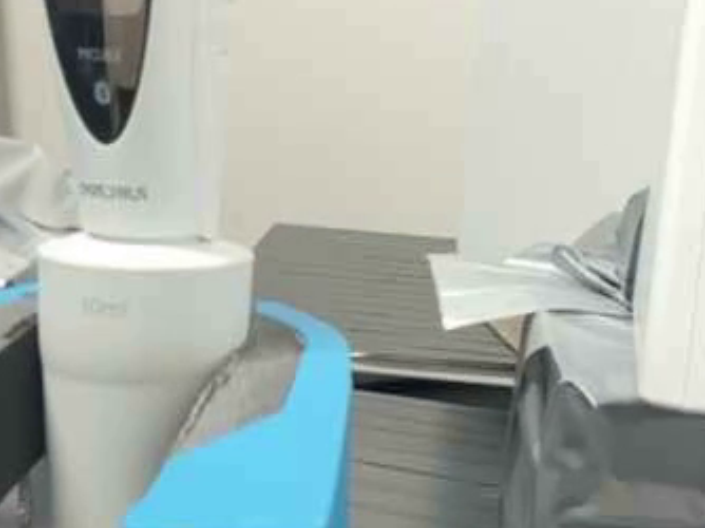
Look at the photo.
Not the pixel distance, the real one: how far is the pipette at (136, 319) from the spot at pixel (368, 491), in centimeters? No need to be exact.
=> approx 28 cm
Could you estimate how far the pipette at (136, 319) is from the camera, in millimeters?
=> Roughly 111 mm from the viewpoint.
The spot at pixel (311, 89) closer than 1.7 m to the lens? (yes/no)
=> yes
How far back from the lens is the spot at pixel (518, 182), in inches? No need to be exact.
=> 19 in or so.
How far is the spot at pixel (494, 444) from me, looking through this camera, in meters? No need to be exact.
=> Its depth is about 0.41 m.
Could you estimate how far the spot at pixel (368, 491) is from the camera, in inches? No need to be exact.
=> Approximately 15 in.
